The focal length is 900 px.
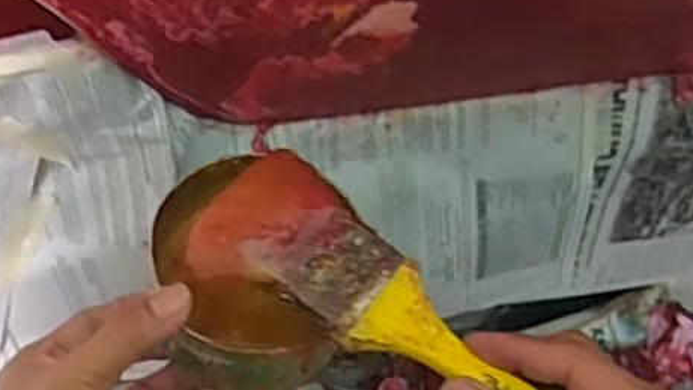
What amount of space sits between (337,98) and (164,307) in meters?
0.170

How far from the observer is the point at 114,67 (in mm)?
418

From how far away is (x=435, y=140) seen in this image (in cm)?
54.3

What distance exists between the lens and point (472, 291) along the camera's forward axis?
0.631 metres

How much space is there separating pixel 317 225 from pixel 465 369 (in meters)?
0.086

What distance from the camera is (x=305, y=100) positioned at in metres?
0.484

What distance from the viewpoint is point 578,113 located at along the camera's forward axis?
0.542 metres

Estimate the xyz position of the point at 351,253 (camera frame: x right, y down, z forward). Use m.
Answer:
(0.002, 0.025, 0.377)

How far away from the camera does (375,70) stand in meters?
0.464

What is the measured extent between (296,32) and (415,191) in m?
0.177

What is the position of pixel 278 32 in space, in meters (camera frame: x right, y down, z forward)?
(-0.030, -0.073, 0.418)

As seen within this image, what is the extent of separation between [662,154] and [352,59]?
0.242 m

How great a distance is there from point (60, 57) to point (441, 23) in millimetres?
173

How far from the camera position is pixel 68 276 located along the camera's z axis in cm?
52.4

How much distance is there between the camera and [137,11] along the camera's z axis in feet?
1.258

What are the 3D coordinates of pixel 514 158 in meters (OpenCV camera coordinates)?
(0.104, -0.022, 0.557)

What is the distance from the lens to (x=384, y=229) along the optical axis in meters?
0.574
